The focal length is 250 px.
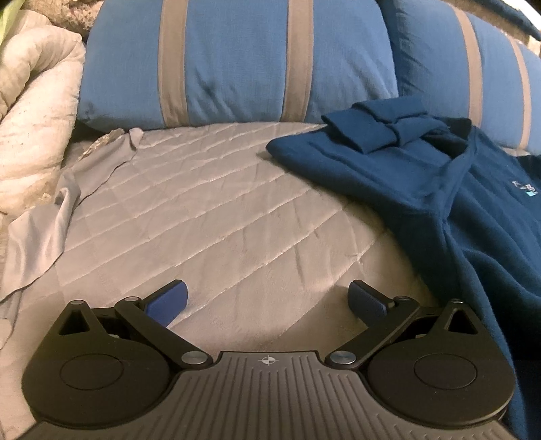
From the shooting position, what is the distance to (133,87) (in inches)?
11.84

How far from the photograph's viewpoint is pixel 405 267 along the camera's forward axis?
158mm

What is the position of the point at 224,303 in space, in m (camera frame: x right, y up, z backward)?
(-0.027, -0.048, -0.144)

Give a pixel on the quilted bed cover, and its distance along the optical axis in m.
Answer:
[210, 216], 0.213 m

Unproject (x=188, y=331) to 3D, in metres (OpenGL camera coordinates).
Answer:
(-0.045, -0.062, -0.127)

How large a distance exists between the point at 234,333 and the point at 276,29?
1.273ft

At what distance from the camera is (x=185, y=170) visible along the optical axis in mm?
281

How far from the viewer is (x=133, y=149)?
0.295m

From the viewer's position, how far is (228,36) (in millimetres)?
288

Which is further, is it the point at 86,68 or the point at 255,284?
the point at 86,68

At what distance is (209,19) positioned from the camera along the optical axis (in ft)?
0.899

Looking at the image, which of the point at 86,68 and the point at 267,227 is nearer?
the point at 267,227

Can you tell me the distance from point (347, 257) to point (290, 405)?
13.8cm

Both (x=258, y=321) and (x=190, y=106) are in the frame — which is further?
(x=190, y=106)

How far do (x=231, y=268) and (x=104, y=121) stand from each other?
356 millimetres

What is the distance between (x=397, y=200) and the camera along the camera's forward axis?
173mm

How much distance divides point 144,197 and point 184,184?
4.6 centimetres

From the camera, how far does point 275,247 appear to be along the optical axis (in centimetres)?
18.2

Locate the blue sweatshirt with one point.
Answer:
(439,209)
